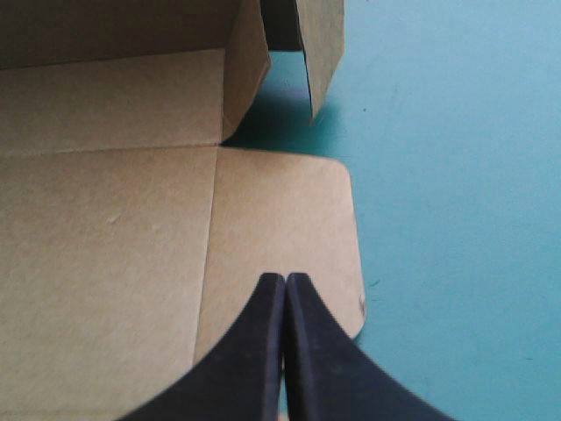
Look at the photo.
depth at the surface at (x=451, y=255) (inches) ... 11.0
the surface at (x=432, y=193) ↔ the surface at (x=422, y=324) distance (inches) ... 3.8
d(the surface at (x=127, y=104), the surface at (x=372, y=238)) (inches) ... 9.3
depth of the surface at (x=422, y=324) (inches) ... 10.0
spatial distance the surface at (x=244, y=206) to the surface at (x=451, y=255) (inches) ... 5.6
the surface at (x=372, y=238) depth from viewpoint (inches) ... 11.4
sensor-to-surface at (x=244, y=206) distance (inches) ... 12.2
